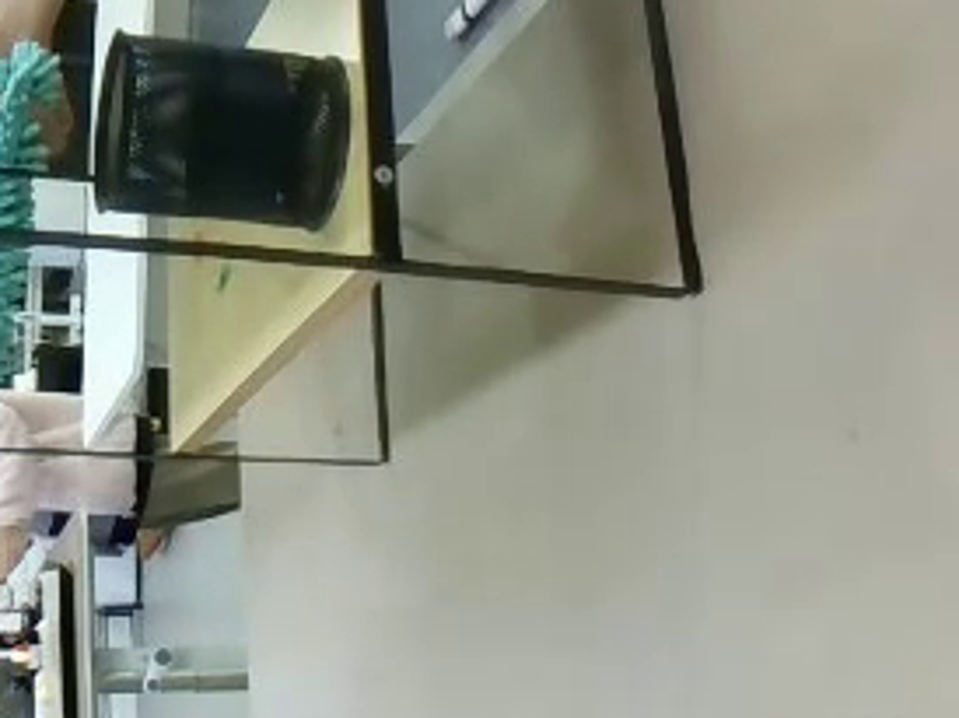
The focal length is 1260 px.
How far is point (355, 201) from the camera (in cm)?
52.2
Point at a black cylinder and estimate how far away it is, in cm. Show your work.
Pixel: (208, 131)
Endpoints: (215, 217), (232, 50)
Size in pixels = sqrt((232 - 215)**2 + (217 - 50)**2) = 168 px
Real size ~ 7.8 cm
Distance = focal length * real size / size in pixels = 1260 * 7.8 / 168 = 58.5 cm
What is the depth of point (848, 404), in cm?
47.5
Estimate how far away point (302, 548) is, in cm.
110.2
